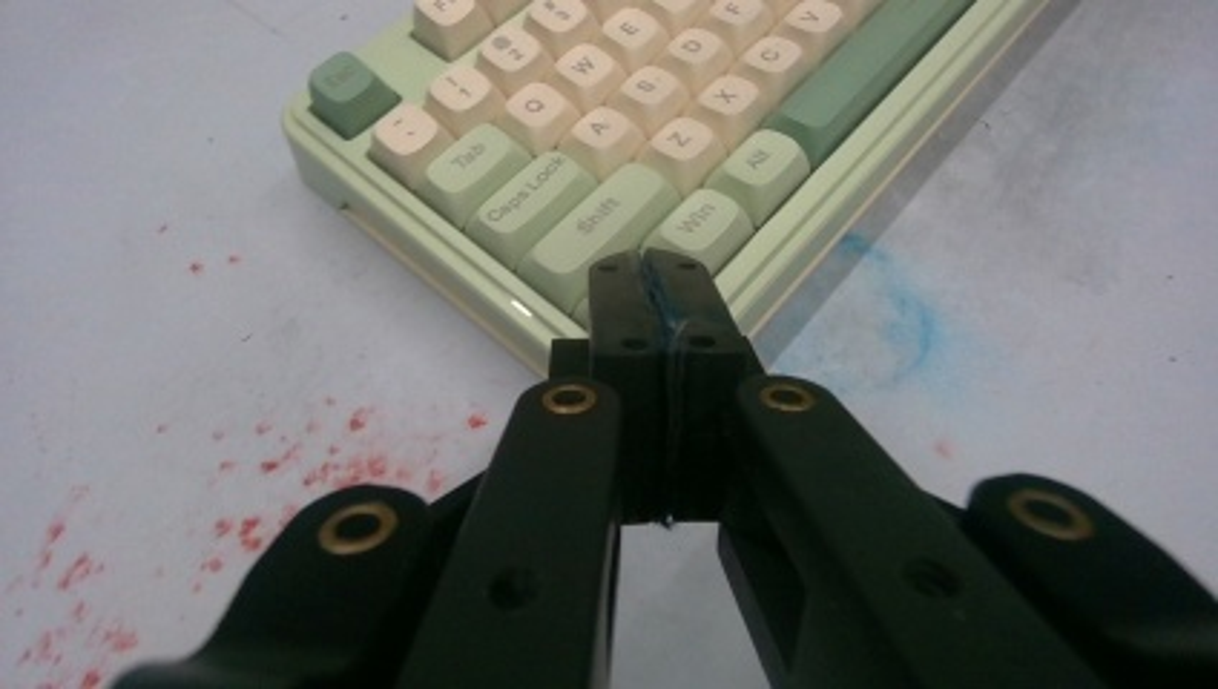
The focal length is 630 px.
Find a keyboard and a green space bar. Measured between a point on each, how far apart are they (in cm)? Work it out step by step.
Keyboard: at (538, 136), depth ≈ 16.2 cm
Green space bar: at (823, 110), depth ≈ 15.6 cm
Difference across the image ≈ 7.2 cm
Depth difference = 16.2 − 15.6 = 0.6 cm
Straight-line distance = √(difference across the image² + depth difference²) = √(7.2² + 0.6²) = 7.2 cm
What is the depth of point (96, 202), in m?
0.211
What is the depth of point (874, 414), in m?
0.149
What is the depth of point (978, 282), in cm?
16.1
